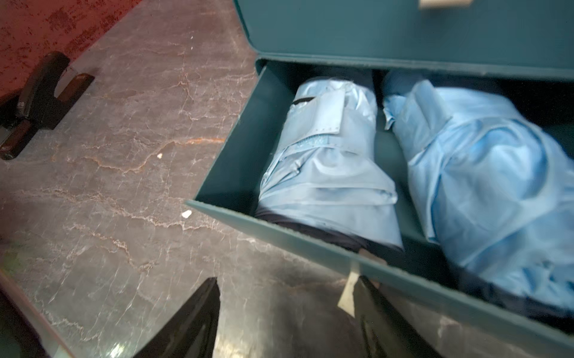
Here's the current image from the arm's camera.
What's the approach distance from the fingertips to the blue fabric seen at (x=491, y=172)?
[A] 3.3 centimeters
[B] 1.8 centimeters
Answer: B
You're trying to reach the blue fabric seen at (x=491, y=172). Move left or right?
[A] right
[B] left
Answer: A
